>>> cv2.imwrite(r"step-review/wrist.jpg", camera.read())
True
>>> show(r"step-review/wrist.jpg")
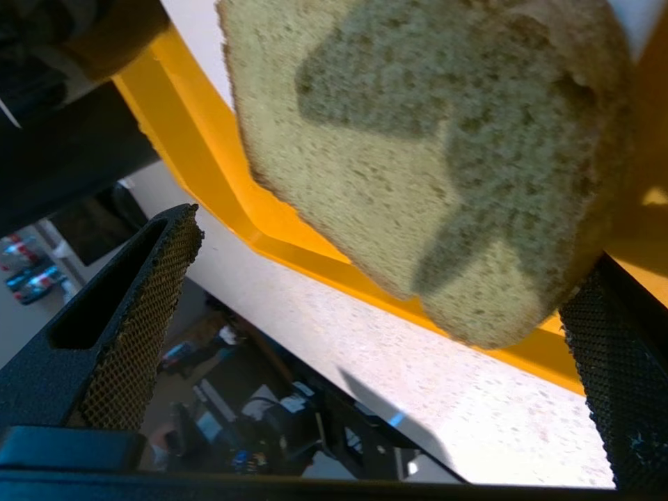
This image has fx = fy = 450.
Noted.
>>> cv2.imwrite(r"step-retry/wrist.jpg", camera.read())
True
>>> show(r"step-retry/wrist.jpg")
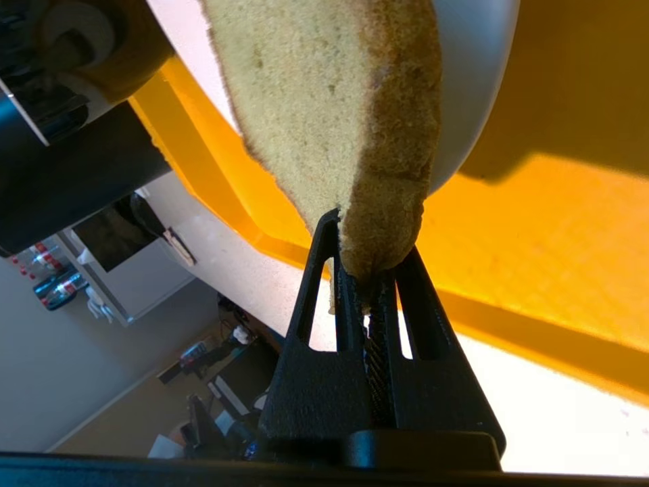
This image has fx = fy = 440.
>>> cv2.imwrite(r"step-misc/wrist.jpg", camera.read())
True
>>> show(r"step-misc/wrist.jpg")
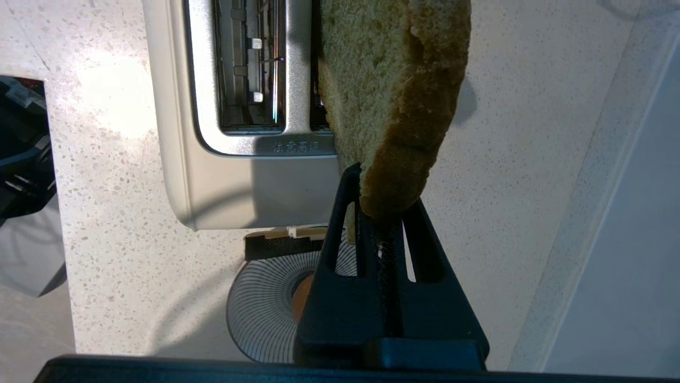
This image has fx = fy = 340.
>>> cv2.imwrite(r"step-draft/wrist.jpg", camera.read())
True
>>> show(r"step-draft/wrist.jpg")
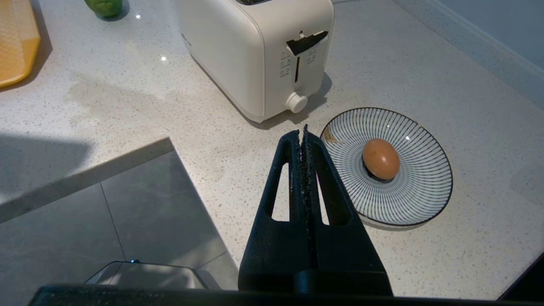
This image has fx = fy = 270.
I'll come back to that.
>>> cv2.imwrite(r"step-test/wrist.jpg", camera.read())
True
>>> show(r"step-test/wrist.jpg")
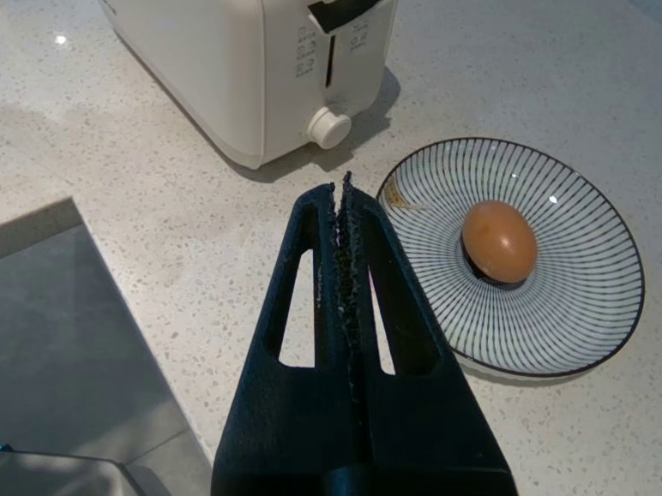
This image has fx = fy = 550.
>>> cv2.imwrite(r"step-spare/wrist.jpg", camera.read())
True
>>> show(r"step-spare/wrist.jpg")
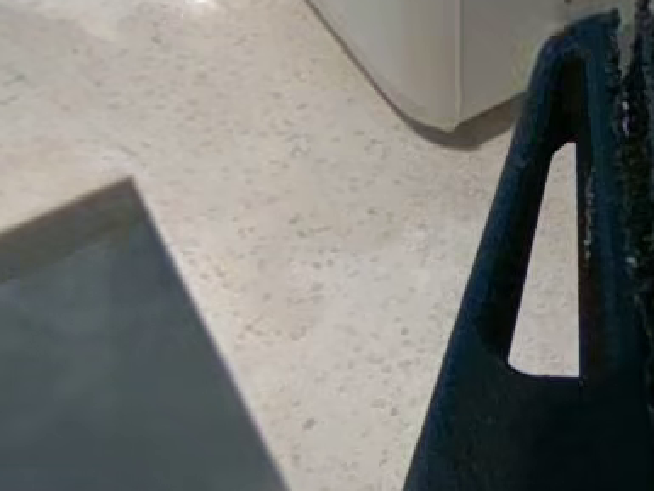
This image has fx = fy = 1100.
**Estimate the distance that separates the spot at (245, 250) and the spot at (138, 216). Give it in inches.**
2.4 inches

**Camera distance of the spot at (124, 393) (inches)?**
52.7 inches

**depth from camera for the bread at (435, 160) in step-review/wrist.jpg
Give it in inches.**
3.8 inches

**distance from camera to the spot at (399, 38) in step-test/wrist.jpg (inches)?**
20.5 inches

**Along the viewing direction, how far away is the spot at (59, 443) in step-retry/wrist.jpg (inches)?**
45.3 inches

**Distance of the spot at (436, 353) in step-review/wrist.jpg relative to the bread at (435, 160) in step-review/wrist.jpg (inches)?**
6.3 inches

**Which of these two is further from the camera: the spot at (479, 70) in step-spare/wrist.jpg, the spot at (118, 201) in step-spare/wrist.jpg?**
The spot at (118, 201) in step-spare/wrist.jpg

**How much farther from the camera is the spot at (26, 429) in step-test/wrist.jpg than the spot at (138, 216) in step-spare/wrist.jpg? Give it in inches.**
22.5 inches

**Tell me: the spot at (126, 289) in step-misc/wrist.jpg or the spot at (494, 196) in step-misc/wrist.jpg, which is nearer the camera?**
The spot at (126, 289) in step-misc/wrist.jpg

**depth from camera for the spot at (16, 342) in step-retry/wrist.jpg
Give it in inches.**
45.0 inches

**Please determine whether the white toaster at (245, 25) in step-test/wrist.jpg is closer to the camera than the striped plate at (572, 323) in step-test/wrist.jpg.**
Yes

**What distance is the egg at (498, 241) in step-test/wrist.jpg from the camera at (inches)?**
14.6 inches

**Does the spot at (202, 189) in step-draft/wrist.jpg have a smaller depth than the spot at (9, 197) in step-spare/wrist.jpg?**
Yes

